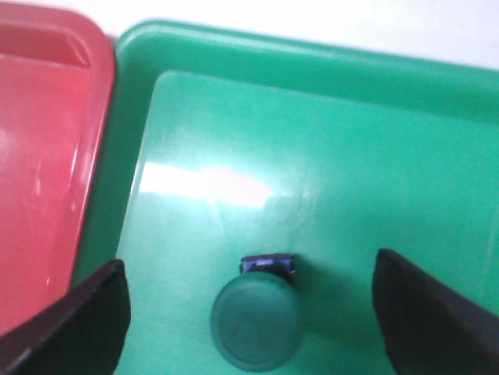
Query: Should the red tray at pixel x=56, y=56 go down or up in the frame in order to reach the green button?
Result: Down
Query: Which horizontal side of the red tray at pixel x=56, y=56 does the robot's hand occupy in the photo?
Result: Right
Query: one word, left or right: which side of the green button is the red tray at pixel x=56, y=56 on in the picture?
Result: Left
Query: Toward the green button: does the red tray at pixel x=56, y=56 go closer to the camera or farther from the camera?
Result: Closer
